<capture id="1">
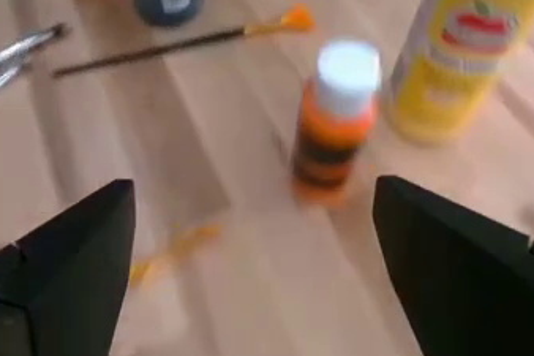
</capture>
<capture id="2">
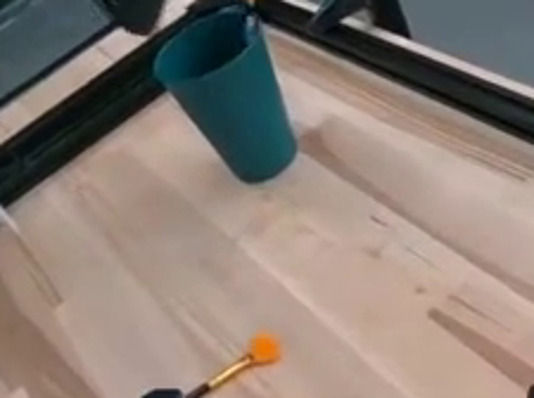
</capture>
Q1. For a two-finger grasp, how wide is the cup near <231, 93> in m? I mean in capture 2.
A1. roughly 0.066 meters

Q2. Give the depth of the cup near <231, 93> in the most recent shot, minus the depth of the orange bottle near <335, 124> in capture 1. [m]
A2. 0.300 meters

